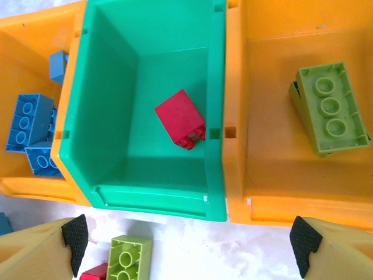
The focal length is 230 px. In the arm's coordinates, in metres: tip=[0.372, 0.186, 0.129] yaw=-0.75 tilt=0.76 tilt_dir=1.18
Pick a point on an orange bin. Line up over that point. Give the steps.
Orange bin: at (35, 35)
Where the gripper would land: (222, 216)
Gap right in the image ≈ -0.183 m
Gap up in the image ≈ 0.180 m
Image right, in the arm's axes = (cos(yaw), sin(yaw)) = (cos(-0.75), sin(-0.75)) = (0.732, -0.682)
Image up, in the arm's axes = (-sin(yaw), cos(yaw)) = (0.682, 0.732)
Move = gap right × image right + gap up × image up = -0.183 × (0.732, -0.682) + 0.180 × (0.682, 0.732) = (-0.011, 0.257) m
Goal = tip + move = (0.372, 0.186) + (-0.011, 0.257) = (0.361, 0.443) m
Distance to move = √((-0.011)² + 0.257²) = 0.257 m
Already lined up (within 0.02 m)? 0.257 ≥ 0.02, so no
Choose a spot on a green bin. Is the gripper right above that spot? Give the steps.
Green bin: at (146, 201)
Where the gripper would land: (222, 216)
Gap right in the image ≈ -0.061 m
Gap up in the image ≈ 0.011 m
Image right, in the arm's axes = (cos(yaw), sin(yaw)) = (cos(-0.75), sin(-0.75)) = (0.732, -0.682)
Image up, in the arm's axes = (-sin(yaw), cos(yaw)) = (0.682, 0.732)
Move = gap right × image right + gap up × image up = -0.061 × (0.732, -0.682) + 0.011 × (0.682, 0.732) = (-0.037, 0.050) m
Goal = tip + move = (0.372, 0.186) + (-0.037, 0.050) = (0.335, 0.236) m
Distance to move = √((-0.037)² + 0.050²) = 0.062 m
Lined up (within 0.02 m)? 0.062 ≥ 0.02, so no
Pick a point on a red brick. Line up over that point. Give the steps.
Red brick: at (181, 120)
Where the gripper would land: (222, 216)
Gap right in the image ≈ -0.032 m
Gap up in the image ≈ 0.078 m
Image right, in the arm's axes = (cos(yaw), sin(yaw)) = (cos(-0.75), sin(-0.75)) = (0.732, -0.682)
Image up, in the arm's axes = (-sin(yaw), cos(yaw)) = (0.682, 0.732)
Move = gap right × image right + gap up × image up = -0.032 × (0.732, -0.682) + 0.078 × (0.682, 0.732) = (0.030, 0.079) m
Goal = tip + move = (0.372, 0.186) + (0.030, 0.079) = (0.402, 0.265) m
Distance to move = √(0.030² + 0.079²) = 0.085 m
Already lined up (within 0.02 m)? 0.085 ≥ 0.02, so no
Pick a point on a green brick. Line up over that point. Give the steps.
Green brick: at (129, 259)
Where the gripper would land: (222, 216)
Gap right in the image ≈ -0.089 m
Gap up in the image ≈ -0.039 m
Image right, in the arm's axes = (cos(yaw), sin(yaw)) = (cos(-0.75), sin(-0.75)) = (0.732, -0.682)
Image up, in the arm's axes = (-sin(yaw), cos(yaw)) = (0.682, 0.732)
Move = gap right × image right + gap up × image up = -0.089 × (0.732, -0.682) + (-0.039) × (0.682, 0.732) = (-0.092, 0.032) m
Goal = tip + move = (0.372, 0.186) + (-0.092, 0.032) = (0.280, 0.218) m
Distance to move = √((-0.092)² + 0.032²) = 0.097 m
Already lined up (within 0.02 m)? 0.097 ≥ 0.02, so no
